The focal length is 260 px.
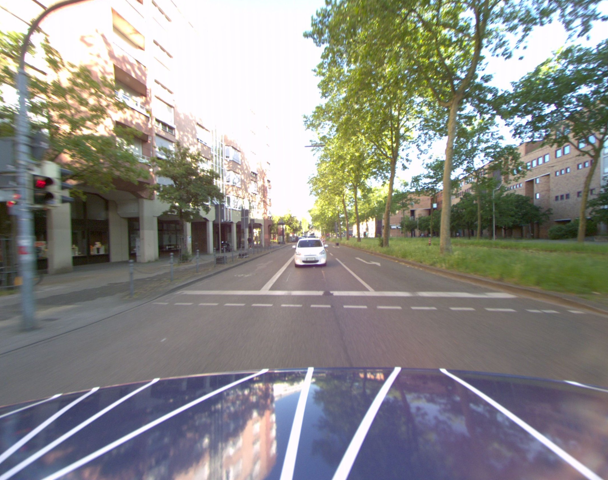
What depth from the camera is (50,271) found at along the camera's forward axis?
39.7 ft

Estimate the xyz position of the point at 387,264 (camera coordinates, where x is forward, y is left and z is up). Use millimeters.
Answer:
(13287, -4369, -1295)

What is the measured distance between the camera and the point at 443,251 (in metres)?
11.9

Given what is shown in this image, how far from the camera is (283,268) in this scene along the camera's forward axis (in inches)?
551

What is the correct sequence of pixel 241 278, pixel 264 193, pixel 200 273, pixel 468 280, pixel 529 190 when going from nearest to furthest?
pixel 468 280
pixel 241 278
pixel 200 273
pixel 264 193
pixel 529 190

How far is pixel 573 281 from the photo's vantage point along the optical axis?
5697 mm

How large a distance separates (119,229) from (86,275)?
255 inches

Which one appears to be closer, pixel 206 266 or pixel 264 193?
pixel 206 266

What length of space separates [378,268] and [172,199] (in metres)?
11.2

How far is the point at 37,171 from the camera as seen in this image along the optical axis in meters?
4.88

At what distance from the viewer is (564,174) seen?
42687mm

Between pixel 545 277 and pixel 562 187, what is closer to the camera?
pixel 545 277

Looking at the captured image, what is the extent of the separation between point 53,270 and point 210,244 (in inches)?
490

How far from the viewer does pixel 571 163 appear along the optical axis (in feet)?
135

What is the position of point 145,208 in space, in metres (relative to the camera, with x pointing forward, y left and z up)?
(16.96, 10.20, 2.06)

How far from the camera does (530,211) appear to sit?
44134 millimetres

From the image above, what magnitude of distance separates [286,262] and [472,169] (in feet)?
79.6

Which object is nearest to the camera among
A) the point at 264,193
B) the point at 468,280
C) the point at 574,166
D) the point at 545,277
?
the point at 545,277

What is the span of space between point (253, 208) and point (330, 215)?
103 ft

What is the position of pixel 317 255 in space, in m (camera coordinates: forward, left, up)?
(12.79, -0.68, -0.79)

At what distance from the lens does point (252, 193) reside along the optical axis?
109 ft

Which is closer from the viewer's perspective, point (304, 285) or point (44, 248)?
point (304, 285)

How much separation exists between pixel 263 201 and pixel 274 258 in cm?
1813
